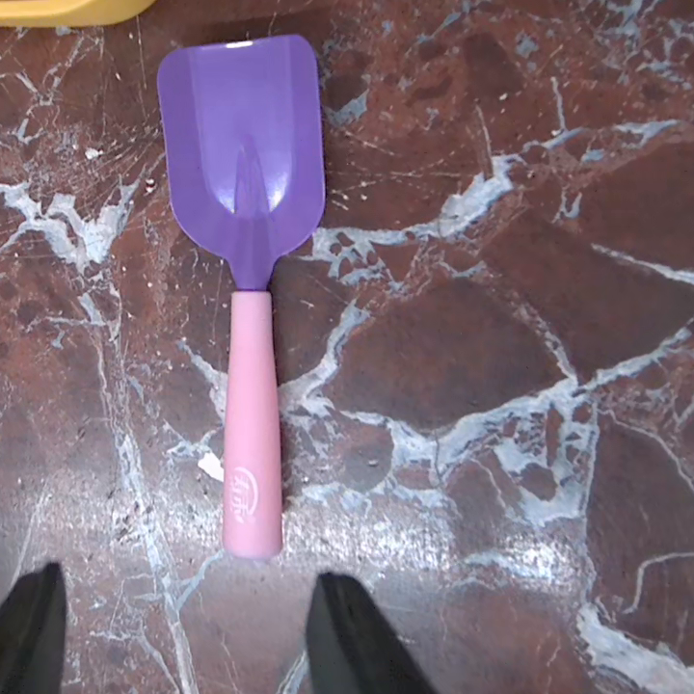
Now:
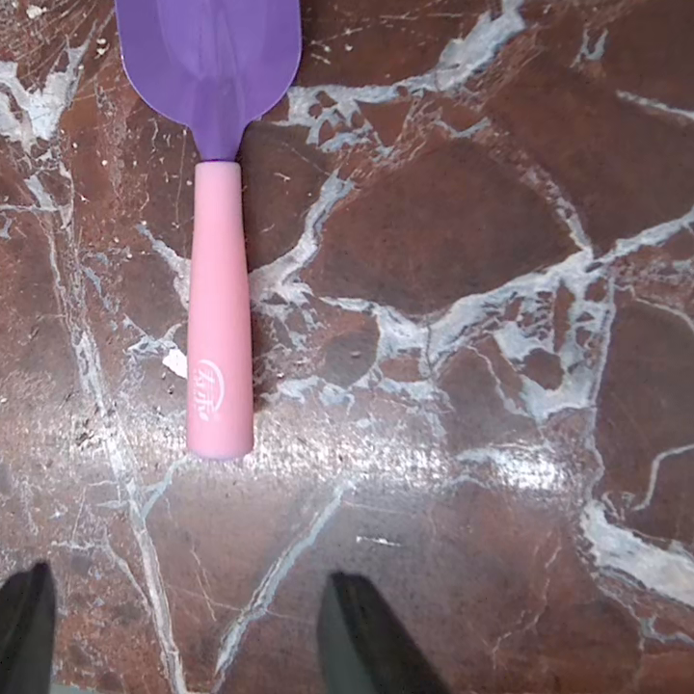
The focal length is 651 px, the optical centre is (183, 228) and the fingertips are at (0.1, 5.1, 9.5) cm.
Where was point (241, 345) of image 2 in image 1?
[271, 453]
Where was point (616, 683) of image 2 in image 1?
out of view
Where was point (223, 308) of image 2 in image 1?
[256, 420]
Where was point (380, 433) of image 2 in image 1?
[395, 536]
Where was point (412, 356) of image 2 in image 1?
[422, 466]
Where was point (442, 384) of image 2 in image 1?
[450, 492]
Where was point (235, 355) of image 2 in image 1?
[266, 462]
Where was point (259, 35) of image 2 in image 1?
[288, 184]
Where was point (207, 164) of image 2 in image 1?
[243, 293]
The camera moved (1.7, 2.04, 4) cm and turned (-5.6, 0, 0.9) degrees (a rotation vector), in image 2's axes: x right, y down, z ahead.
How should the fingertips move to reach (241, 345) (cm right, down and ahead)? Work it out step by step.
Match in image 1: (271, 453)
Lens distortion: small, but non-square pixels can throw off triangulation
Estimated depth ≈ 24.0 cm
Right of the camera ≈ 2.2 cm
Down from the camera ≈ 4.0 cm
Offset = (right, down, depth) - fingertips = (2.2, 4.0, 24.0) - (0.1, 5.1, 9.5) = (2.1, -1.1, 14.5) cm
Would the fingertips close on that exact spot? no
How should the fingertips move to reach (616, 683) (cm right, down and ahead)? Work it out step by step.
Match in image 1: out of view, so can't triangulate
Estimated depth ≈ 23.7 cm
Right of the camera ≈ 15.8 cm
Down from the camera ≈ 15.5 cm
Offset = (right, down, depth) - fingertips = (15.8, 15.5, 23.7) - (0.1, 5.1, 9.5) = (15.7, 10.4, 14.2) cm
Would the fingertips close on that exact spot? no
